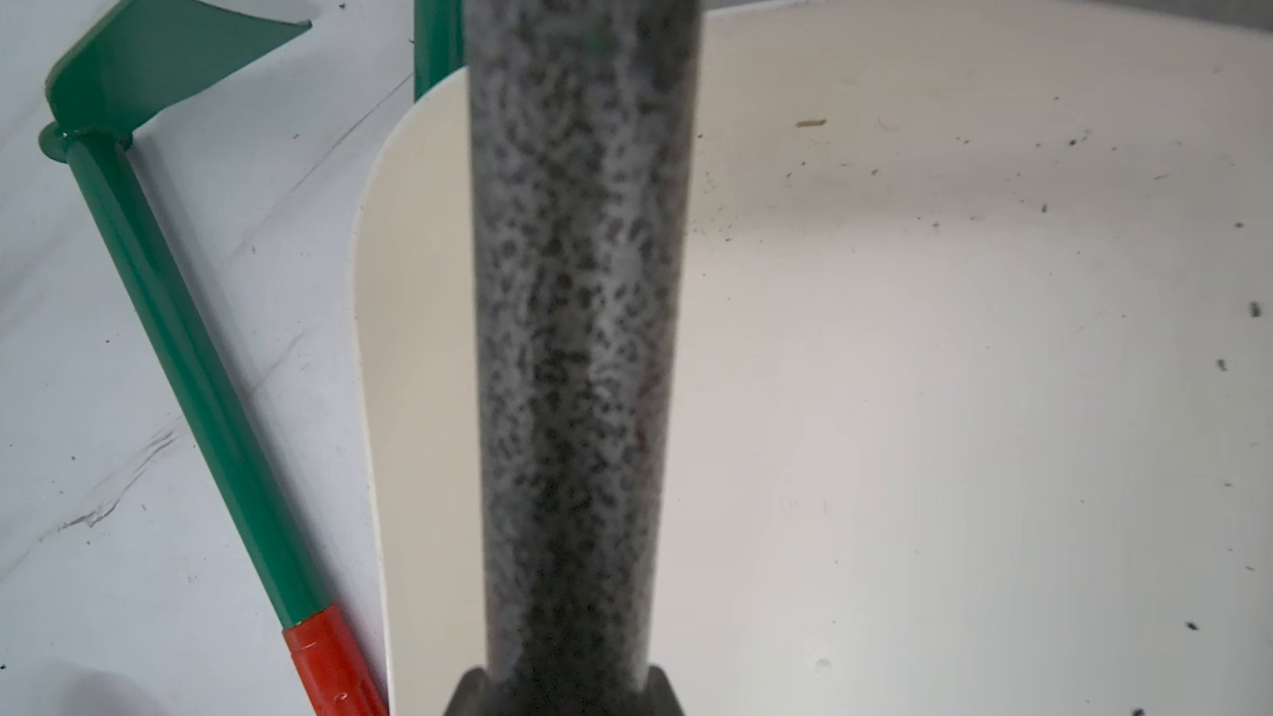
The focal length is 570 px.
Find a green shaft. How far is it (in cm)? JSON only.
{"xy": [99, 163], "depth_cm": 25.5}
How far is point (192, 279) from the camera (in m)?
0.275
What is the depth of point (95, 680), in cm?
33.8
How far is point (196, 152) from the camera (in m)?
0.265
